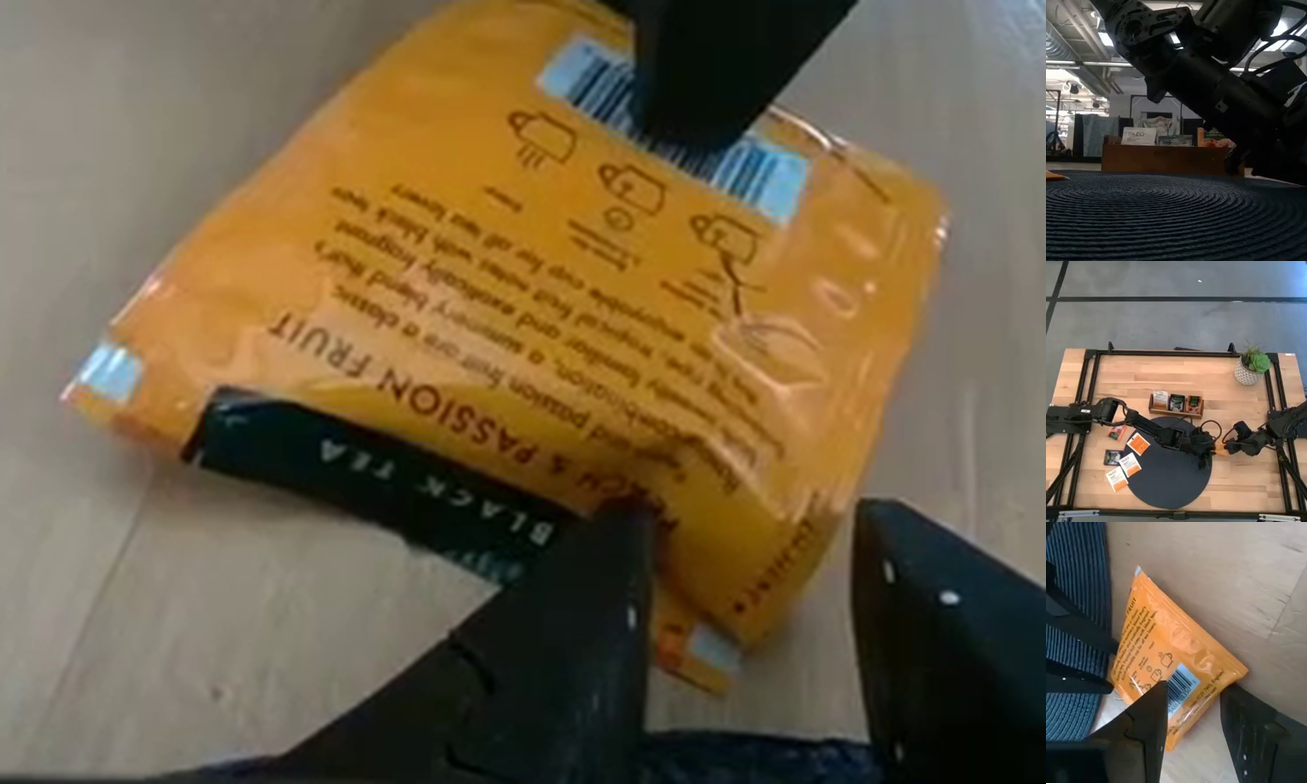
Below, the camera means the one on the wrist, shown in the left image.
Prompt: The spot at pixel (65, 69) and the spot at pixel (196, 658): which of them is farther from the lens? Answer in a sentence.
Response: That would be the spot at pixel (65, 69).

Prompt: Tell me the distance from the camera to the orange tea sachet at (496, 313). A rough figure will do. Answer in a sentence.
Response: I'd estimate 0.11 m.

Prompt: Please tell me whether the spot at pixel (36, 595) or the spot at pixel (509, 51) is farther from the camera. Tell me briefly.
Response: Looks like the spot at pixel (509, 51).

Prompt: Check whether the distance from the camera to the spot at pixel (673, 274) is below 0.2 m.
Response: yes

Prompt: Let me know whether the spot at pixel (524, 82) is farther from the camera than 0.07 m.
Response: yes

